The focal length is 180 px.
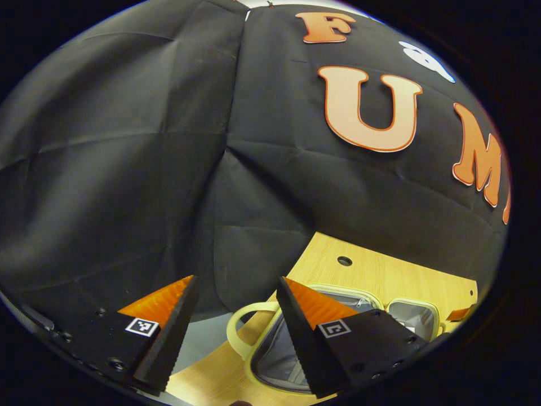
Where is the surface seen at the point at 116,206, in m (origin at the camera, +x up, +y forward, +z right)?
(-0.007, 0.362, -0.415)

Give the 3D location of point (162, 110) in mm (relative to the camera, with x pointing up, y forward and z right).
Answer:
(302, 378, -289)

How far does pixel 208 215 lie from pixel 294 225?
357mm

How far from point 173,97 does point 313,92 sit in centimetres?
42.6

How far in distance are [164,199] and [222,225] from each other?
30.2 cm

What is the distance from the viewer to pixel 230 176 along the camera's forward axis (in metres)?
0.688

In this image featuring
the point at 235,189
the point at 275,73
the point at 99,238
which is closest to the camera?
the point at 99,238

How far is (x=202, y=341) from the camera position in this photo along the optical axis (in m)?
0.654

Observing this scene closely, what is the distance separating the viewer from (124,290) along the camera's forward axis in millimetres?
434

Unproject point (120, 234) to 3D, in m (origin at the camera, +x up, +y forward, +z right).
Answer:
(-0.105, 0.389, -0.438)

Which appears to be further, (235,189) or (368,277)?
(235,189)

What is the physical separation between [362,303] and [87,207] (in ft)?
2.469

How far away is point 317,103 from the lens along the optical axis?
478 mm

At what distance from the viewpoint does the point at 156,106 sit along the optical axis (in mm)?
359

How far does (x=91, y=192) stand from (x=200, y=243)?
20.45 inches

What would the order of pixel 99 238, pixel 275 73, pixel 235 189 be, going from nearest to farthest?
pixel 99 238
pixel 275 73
pixel 235 189

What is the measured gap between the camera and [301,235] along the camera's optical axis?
748 millimetres

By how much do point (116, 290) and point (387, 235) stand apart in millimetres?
1040

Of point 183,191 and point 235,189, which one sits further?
point 235,189

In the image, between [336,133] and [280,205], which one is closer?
[336,133]

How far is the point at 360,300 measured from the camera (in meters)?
0.342

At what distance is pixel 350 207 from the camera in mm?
598

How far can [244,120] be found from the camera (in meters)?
0.598
